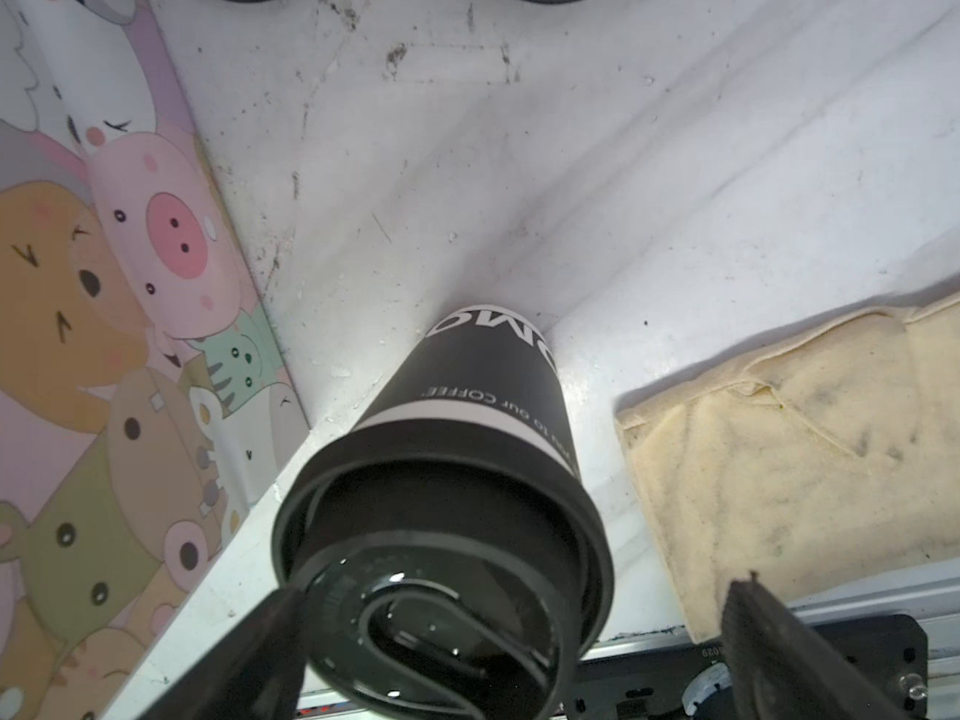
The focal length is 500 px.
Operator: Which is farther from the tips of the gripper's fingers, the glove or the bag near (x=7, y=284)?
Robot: The glove
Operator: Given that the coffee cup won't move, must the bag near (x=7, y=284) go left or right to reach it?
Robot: Right
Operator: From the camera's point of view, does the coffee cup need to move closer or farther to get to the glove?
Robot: Farther
